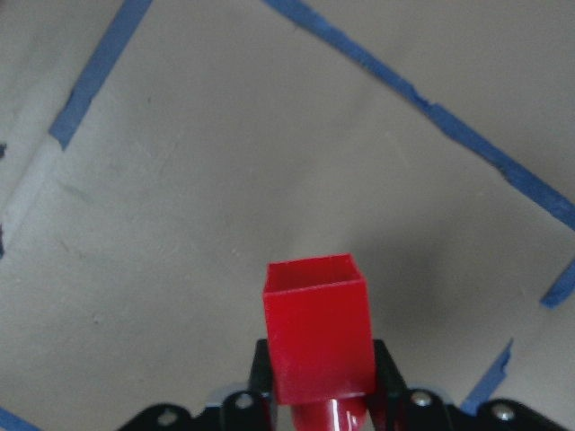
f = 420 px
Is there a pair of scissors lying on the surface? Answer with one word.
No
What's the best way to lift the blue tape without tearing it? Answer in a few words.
Peel it slowly from one end
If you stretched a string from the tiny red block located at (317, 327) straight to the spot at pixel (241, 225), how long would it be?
8.0 centimetres
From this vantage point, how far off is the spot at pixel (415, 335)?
20.8 centimetres
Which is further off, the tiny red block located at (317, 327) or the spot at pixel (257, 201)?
the spot at pixel (257, 201)
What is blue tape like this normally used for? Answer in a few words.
Masking edges or marking areas
